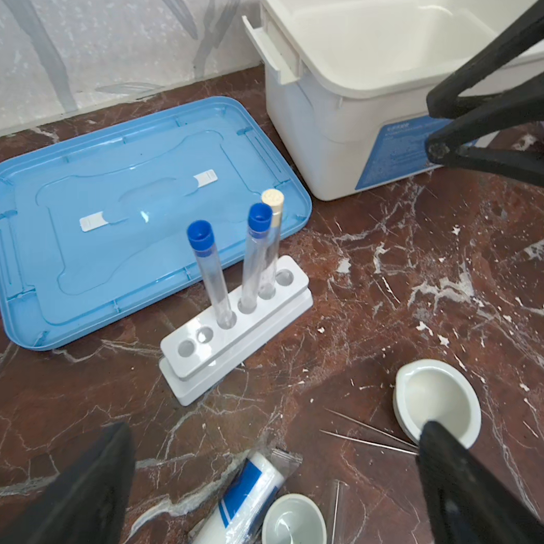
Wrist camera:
> how far to the rack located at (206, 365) from the fingertips
In cm, please.
around 21.1 centimeters
> Along the line the hand is pointing, how far ahead of the fingertips does the bottle lie? In cm, please.
around 9.1 centimeters
> Where does the bottle sit laterally compared with the fingertips? In cm, please.
left 1.8 centimeters
